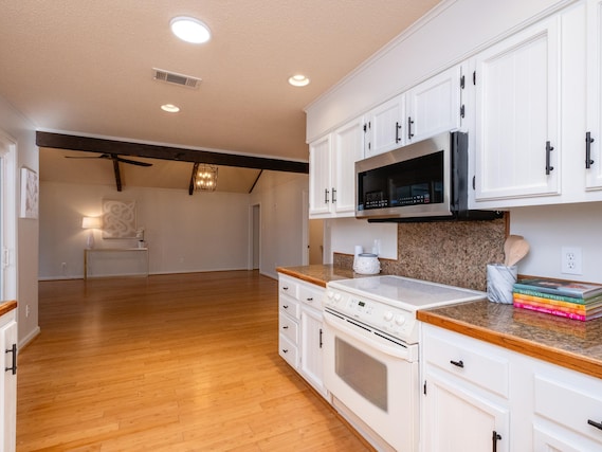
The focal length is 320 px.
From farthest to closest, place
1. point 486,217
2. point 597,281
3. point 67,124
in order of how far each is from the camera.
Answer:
1. point 67,124
2. point 486,217
3. point 597,281

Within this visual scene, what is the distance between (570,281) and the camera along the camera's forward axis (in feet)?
4.56

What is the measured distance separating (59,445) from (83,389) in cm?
71

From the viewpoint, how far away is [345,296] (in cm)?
188

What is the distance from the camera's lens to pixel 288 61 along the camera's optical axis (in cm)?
221

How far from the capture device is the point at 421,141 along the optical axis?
169cm

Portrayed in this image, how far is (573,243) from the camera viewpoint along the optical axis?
1.39 metres

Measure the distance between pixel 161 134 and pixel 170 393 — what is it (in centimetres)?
298

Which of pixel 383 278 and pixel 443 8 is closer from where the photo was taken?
pixel 443 8

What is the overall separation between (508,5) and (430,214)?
0.97 m

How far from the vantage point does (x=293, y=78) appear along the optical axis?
97.1 inches

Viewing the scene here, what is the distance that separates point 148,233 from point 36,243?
4.76 metres

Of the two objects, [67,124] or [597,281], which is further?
[67,124]

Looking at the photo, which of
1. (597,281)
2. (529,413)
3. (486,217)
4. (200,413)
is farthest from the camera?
(200,413)

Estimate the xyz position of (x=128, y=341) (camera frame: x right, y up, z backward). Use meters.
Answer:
(-1.89, -1.26, -3.51)

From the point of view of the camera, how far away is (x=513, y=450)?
3.44 feet

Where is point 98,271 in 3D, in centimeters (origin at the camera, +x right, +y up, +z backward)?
(-496, -112, -789)

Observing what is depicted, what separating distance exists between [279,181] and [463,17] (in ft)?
20.5

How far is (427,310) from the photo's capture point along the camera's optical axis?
139cm

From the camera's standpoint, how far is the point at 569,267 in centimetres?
140

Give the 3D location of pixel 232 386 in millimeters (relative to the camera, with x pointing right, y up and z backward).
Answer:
(-534, -1251, -2491)

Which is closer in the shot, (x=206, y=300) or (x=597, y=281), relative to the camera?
(x=597, y=281)

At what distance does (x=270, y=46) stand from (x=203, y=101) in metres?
1.15
